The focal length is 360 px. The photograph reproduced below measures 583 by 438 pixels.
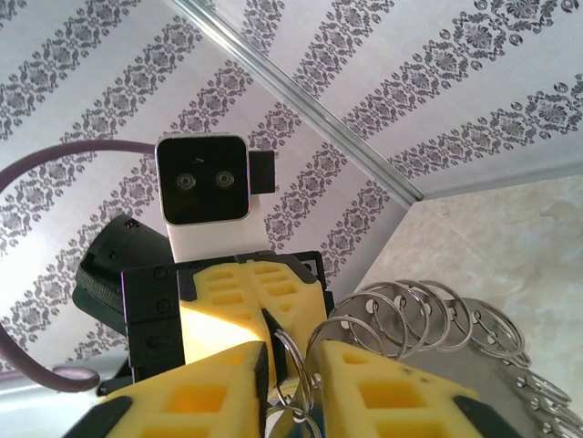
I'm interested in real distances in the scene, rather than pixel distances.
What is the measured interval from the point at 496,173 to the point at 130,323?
0.614m

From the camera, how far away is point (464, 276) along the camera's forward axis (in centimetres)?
48.9

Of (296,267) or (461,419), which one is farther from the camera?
(296,267)

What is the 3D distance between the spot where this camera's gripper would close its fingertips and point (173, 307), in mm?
92

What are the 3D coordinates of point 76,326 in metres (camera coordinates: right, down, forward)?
(-0.410, 0.196, 0.675)

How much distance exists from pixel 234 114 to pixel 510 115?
0.510 meters

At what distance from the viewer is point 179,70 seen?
2.417ft

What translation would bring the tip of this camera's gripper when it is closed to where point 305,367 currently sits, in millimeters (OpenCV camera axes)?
(4, 8, 14)

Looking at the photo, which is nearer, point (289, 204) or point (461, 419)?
point (461, 419)

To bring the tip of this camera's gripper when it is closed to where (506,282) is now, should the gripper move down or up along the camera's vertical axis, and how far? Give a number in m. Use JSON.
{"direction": "down", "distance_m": 0.035}

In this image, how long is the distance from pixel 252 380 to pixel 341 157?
77.0cm

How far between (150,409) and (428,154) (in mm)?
696

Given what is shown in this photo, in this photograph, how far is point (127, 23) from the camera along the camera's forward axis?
2.346ft

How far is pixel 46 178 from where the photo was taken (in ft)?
2.206

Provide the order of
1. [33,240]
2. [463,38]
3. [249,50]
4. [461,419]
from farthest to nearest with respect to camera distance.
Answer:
1. [249,50]
2. [33,240]
3. [463,38]
4. [461,419]

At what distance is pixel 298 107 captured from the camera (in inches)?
30.77

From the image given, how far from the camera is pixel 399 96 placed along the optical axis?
1.944 ft

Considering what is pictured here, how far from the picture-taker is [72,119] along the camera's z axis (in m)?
0.687

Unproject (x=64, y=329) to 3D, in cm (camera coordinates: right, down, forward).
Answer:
(-43.0, 20.2, 67.0)

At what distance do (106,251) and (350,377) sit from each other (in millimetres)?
203

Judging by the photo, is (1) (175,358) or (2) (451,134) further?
(2) (451,134)

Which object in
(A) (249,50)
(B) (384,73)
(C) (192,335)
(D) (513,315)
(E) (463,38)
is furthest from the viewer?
(A) (249,50)

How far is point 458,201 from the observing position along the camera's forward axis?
63.1cm

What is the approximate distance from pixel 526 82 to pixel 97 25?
75.5cm

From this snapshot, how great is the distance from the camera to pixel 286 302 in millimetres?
119

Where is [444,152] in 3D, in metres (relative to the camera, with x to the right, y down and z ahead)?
(0.274, -0.125, 0.638)

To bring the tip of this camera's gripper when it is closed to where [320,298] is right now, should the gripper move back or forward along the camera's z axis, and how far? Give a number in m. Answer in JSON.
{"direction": "forward", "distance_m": 0.035}
